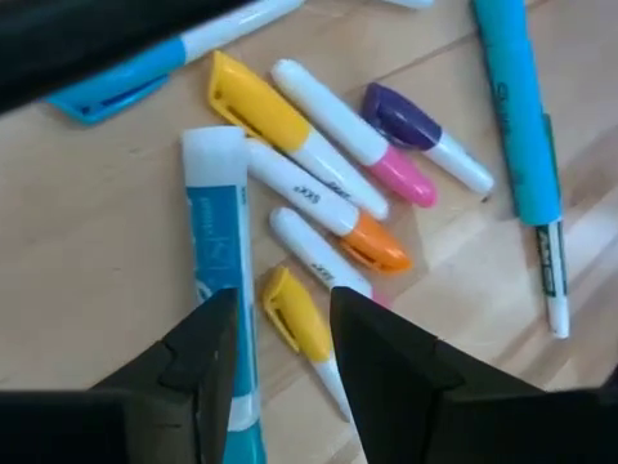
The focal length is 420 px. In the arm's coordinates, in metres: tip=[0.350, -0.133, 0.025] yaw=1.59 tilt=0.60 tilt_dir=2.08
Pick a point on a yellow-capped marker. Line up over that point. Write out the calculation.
Yellow-capped marker: at (296, 313)
Where the gripper would land: (226, 286)
Gap right in the image ≈ 0.024 m
Gap up in the image ≈ -0.011 m
Image right, in the arm's axes = (cos(yaw), sin(yaw)) = (cos(1.59), sin(1.59)) = (-0.019, 1.000)
Image up, in the arm's axes = (-sin(yaw), cos(yaw)) = (-1.000, -0.019)
Move = gap right × image right + gap up × image up = 0.024 × (-0.019, 1.000) + (-0.011) × (-1.000, -0.019) = (0.011, 0.024) m
New position = tip + move = (0.350, -0.133) + (0.011, 0.024) = (0.361, -0.109) m
Length of the move = √(0.011² + 0.024²) = 0.026 m
Lined up before the move (within 0.02 m)? 0.026 ≥ 0.02, so no
